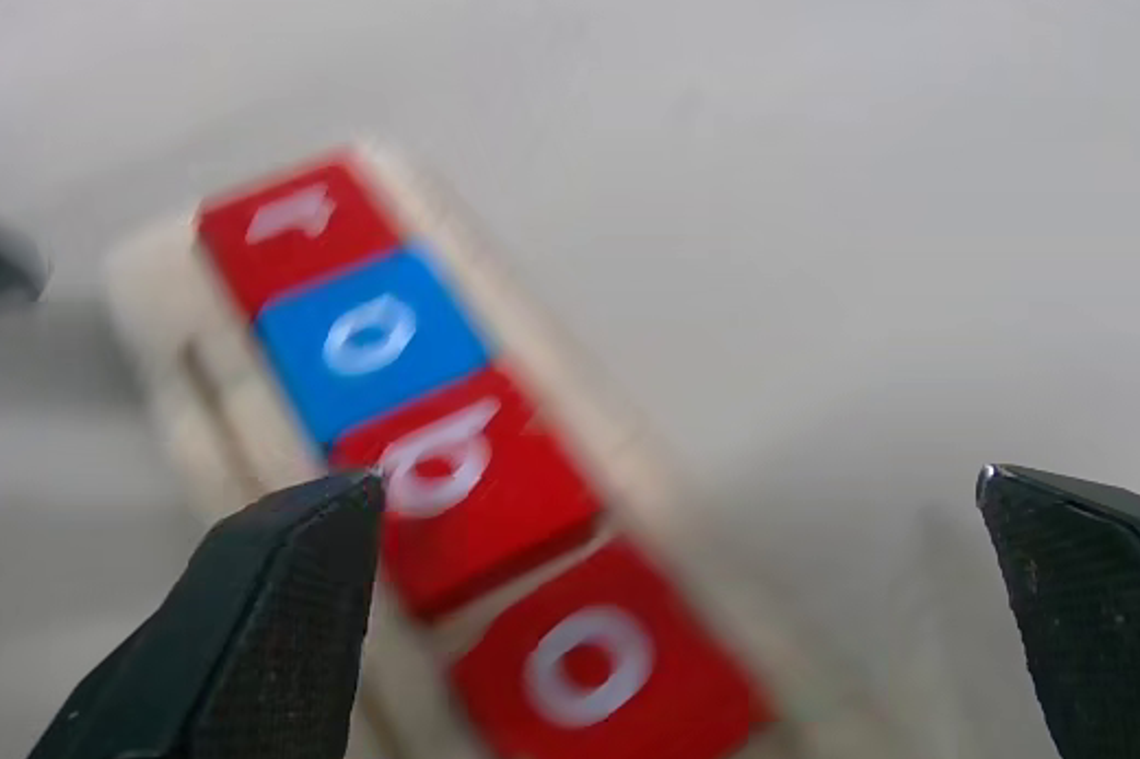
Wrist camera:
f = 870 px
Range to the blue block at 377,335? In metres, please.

roughly 0.144 metres

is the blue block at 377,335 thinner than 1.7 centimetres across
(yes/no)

no

